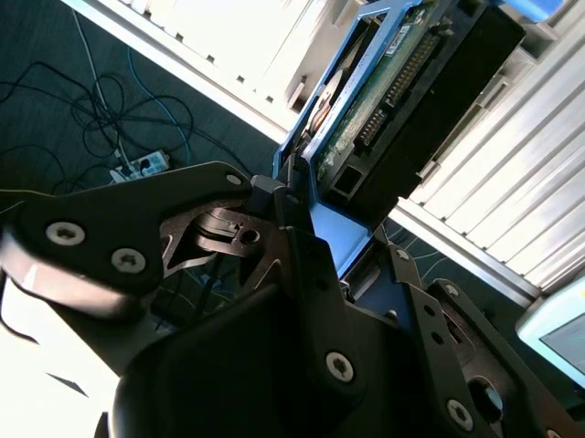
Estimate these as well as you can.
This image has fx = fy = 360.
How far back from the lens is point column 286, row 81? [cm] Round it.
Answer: About 41 cm
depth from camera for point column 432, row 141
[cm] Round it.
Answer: About 12 cm
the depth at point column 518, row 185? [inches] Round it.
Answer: About 18 in
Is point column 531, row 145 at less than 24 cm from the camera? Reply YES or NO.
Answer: NO
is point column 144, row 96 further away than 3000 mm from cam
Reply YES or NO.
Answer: NO
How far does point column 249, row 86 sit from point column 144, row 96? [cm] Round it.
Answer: About 95 cm
